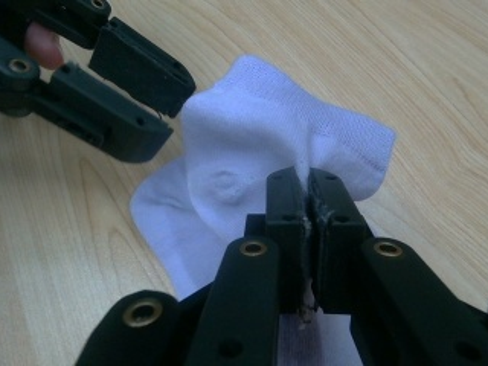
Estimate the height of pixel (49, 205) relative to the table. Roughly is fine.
Its height is 0 cm.
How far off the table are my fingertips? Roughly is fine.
I'd estimate 5 cm.
